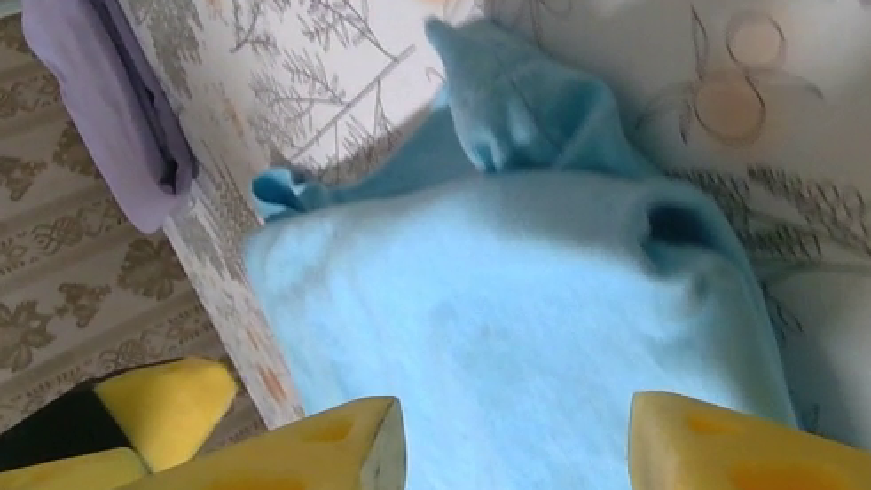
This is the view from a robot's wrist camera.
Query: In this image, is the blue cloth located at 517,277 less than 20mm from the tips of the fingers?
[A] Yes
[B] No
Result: B
